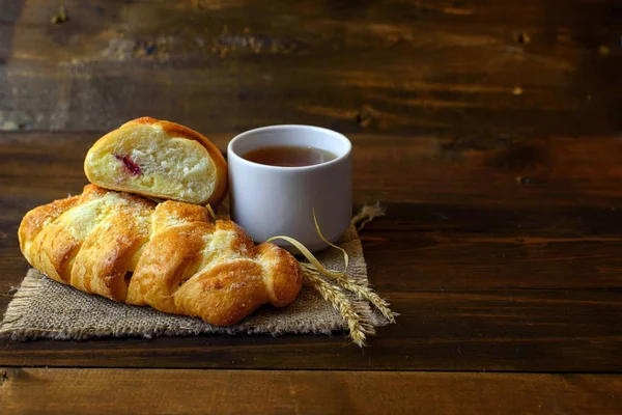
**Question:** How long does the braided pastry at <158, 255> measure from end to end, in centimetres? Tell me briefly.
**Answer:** 18.3 centimeters.

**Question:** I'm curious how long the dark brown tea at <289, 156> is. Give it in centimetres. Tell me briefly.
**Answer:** Around 6.9 centimeters long.

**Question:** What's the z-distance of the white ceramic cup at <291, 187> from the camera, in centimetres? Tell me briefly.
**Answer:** About 74.6 centimeters from the camera.

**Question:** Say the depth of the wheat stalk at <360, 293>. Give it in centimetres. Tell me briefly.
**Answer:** Roughly 71.2 centimeters.

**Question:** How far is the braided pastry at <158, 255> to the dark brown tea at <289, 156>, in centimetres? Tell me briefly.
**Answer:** Approximately 15.5 centimeters.

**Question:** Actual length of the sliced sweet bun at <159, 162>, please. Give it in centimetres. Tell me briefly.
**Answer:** Estimated 9.6 centimeters.

